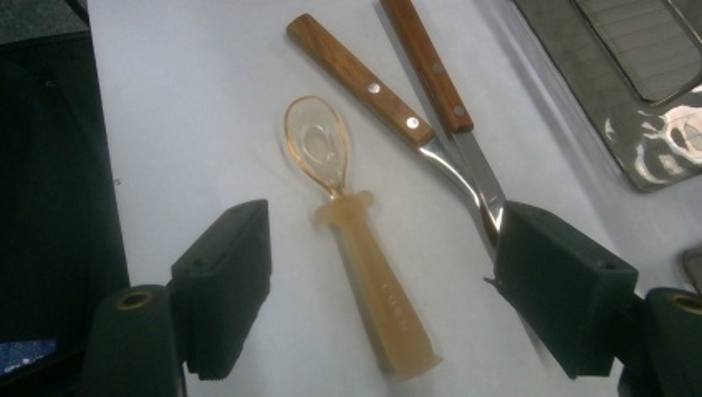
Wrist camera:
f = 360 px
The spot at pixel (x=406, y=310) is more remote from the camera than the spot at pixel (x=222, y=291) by 7.8cm.
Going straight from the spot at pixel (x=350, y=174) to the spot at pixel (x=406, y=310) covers 6.9cm.
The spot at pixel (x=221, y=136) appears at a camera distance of 17.9cm.
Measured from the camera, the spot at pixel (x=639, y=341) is 6.3cm away.
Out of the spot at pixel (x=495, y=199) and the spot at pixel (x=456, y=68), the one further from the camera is the spot at pixel (x=456, y=68).
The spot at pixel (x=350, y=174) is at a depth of 17.8cm.
